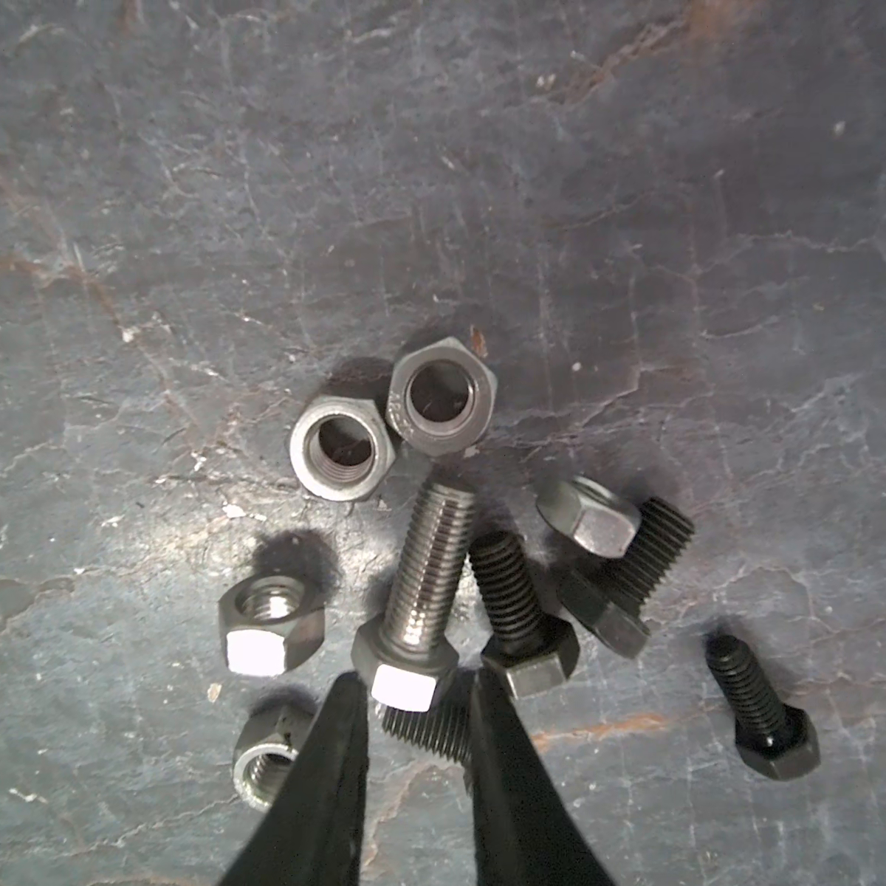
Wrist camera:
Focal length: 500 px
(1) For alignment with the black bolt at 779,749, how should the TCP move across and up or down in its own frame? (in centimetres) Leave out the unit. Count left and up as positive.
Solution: [-9.4, -4.0]
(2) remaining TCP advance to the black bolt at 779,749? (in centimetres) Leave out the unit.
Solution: 1.7
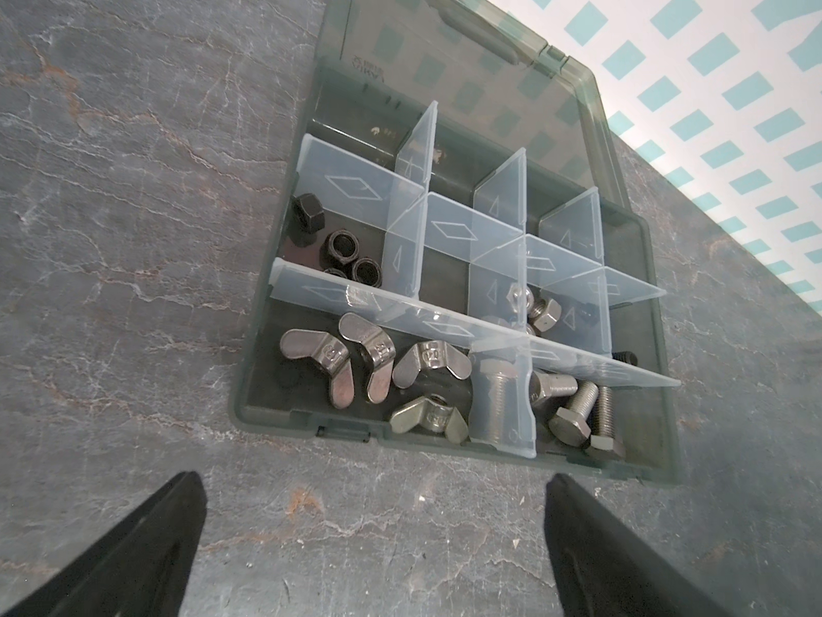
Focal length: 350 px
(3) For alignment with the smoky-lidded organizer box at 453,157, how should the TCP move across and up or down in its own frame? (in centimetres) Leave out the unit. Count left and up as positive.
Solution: [-6.7, +5.9]
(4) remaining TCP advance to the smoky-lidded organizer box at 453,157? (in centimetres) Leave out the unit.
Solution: 21.4
